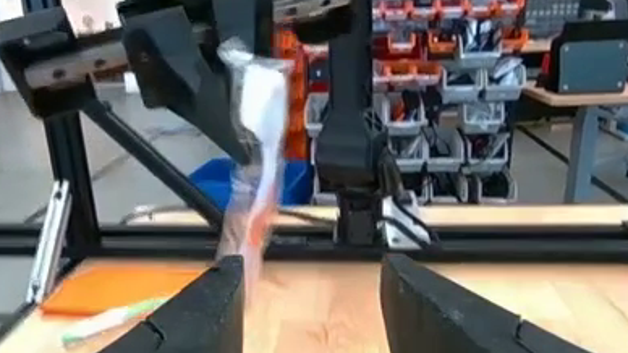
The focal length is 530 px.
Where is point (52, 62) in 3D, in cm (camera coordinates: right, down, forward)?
(-12.2, -5.3, 23.2)

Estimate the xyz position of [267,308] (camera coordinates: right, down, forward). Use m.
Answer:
(-0.050, 0.138, 0.545)

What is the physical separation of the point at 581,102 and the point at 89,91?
209.1 centimetres

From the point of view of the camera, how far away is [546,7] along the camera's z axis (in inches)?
138.84

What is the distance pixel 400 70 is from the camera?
2186mm

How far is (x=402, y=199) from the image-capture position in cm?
67.2

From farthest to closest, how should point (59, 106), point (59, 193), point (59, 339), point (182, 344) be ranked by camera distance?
point (59, 193), point (59, 339), point (59, 106), point (182, 344)

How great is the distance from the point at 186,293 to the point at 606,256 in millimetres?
646

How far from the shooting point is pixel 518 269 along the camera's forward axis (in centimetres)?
61.4

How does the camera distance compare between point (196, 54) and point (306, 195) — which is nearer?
point (196, 54)

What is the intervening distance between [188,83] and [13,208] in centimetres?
335.3

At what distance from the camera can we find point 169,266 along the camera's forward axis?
2.067 ft

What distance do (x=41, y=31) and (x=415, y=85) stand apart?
2033 millimetres

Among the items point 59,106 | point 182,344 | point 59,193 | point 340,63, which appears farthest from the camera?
point 59,193

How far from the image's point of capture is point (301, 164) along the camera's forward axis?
248.7 centimetres

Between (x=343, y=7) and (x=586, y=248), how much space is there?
481mm

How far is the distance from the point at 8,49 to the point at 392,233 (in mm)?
506

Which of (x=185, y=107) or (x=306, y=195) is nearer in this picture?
(x=185, y=107)

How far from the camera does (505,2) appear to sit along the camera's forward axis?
6.798ft

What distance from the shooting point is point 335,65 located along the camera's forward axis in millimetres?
577

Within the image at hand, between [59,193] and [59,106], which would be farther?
[59,193]

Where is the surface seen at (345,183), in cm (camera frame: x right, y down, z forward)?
(3.5, 0.9, 61.5)

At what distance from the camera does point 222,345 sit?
0.253 ft
